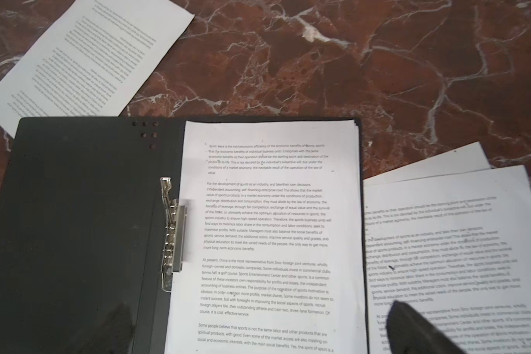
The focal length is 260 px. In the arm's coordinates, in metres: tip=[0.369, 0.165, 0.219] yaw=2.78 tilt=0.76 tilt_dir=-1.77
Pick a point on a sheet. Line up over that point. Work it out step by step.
Sheet: at (267, 329)
Going straight down, the gripper lands at: (282, 266)
Error right in the image: about -0.019 m
Error up in the image: about -0.058 m
Image right, in the arm's axes = (cos(yaw), sin(yaw)) = (cos(2.78), sin(2.78)) = (-0.935, 0.354)
Image up, in the arm's axes = (-sin(yaw), cos(yaw)) = (-0.354, -0.935)
Move = error right * image right + error up * image up = -0.019 * (-0.935, 0.354) + (-0.058) * (-0.354, -0.935) = (0.038, 0.048) m
Goal = tip + move = (0.369, 0.165) + (0.038, 0.048) = (0.407, 0.213) m
Length of the move = sqrt(0.038^2 + 0.048^2) = 0.061 m
Already lined up (within 0.02 m)? 0.061 >= 0.02, so no
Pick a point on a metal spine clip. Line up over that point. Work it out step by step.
Metal spine clip: at (175, 211)
Going straight down, the gripper lands at: (282, 266)
Error right in the image: about -0.131 m
Error up in the image: about 0.060 m
Image right, in the arm's axes = (cos(yaw), sin(yaw)) = (cos(2.78), sin(2.78)) = (-0.935, 0.354)
Image up, in the arm's axes = (-sin(yaw), cos(yaw)) = (-0.354, -0.935)
Move = error right * image right + error up * image up = -0.131 * (-0.935, 0.354) + 0.060 * (-0.354, -0.935) = (0.101, -0.102) m
Goal = tip + move = (0.369, 0.165) + (0.101, -0.102) = (0.470, 0.063) m
Length of the move = sqrt(0.101^2 + (-0.102)^2) = 0.144 m
Already lined up (within 0.02 m)? 0.144 >= 0.02, so no
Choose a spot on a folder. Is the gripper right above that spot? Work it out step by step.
Folder: at (82, 248)
Going straight down, the gripper lands at: (282, 266)
Error right in the image: about -0.251 m
Error up in the image: about 0.019 m
Image right, in the arm's axes = (cos(yaw), sin(yaw)) = (cos(2.78), sin(2.78)) = (-0.935, 0.354)
Image up, in the arm's axes = (-sin(yaw), cos(yaw)) = (-0.354, -0.935)
Move = error right * image right + error up * image up = -0.251 * (-0.935, 0.354) + 0.019 * (-0.354, -0.935) = (0.228, -0.107) m
Goal = tip + move = (0.369, 0.165) + (0.228, -0.107) = (0.597, 0.058) m
Length of the move = sqrt(0.228^2 + (-0.107)^2) = 0.252 m
Lined up (within 0.02 m)? 0.252 >= 0.02, so no
